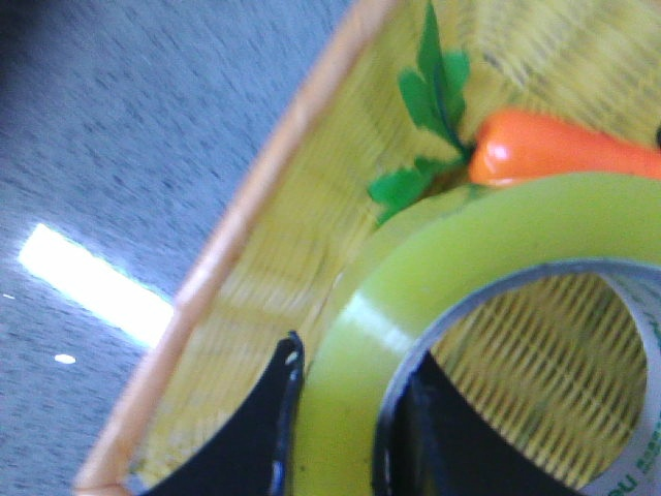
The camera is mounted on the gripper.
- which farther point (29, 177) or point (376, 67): Point (29, 177).
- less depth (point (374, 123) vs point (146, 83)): Point (374, 123).
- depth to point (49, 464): 25.3 centimetres.
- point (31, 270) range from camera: 26.0 centimetres.
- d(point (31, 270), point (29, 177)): 4.8 centimetres.
